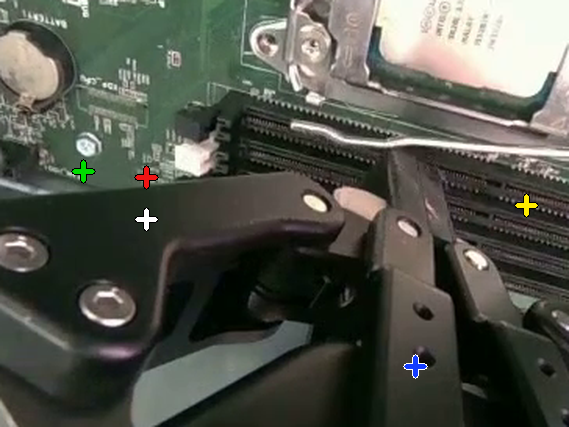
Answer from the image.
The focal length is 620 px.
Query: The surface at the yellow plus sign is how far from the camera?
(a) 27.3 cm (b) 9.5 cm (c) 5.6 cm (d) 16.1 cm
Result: d
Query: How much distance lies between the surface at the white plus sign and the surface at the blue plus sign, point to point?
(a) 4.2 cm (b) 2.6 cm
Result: a
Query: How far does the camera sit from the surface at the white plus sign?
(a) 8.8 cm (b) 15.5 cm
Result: a
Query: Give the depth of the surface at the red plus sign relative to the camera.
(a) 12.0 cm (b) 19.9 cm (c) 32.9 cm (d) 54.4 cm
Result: b
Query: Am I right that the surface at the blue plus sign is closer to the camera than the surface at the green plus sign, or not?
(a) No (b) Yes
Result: b
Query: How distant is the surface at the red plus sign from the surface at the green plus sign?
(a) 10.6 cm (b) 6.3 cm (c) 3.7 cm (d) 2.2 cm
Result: d
